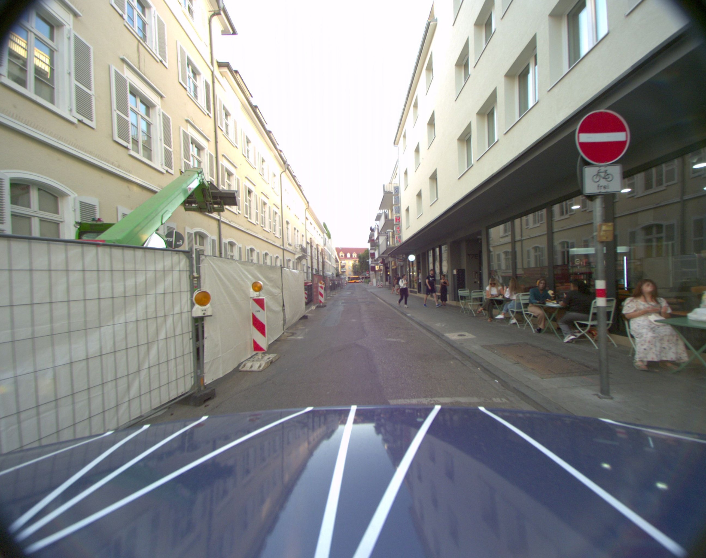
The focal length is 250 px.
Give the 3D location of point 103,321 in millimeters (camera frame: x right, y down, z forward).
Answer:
(-2382, 373, 2353)

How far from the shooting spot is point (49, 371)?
2.04m

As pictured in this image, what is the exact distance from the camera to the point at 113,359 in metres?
2.42

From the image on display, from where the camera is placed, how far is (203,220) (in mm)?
11460

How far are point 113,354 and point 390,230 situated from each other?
28.6m

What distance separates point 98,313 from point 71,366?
48 cm

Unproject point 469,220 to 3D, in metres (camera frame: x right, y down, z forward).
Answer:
(4.05, -2.17, 8.74)

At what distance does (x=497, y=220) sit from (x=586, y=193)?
5916 millimetres

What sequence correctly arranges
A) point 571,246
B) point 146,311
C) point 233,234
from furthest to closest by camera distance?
point 233,234 > point 571,246 > point 146,311

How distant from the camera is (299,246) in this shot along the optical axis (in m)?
32.0

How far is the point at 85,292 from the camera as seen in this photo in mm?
2240

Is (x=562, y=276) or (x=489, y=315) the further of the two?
(x=562, y=276)

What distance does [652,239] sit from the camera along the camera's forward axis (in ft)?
29.2

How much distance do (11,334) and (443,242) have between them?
13471 mm

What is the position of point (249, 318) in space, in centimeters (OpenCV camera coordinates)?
(-192, 67, 456)

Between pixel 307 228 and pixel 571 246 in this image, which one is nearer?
pixel 571 246

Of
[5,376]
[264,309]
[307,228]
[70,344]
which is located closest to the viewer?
[5,376]

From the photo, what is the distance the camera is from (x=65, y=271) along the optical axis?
2097 millimetres

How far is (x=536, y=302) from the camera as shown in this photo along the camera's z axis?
18.6 feet

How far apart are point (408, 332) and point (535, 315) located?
3259 mm

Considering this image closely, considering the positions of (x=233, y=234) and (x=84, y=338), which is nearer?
(x=84, y=338)

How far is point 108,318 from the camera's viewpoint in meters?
2.39

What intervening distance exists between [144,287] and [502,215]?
8.84m
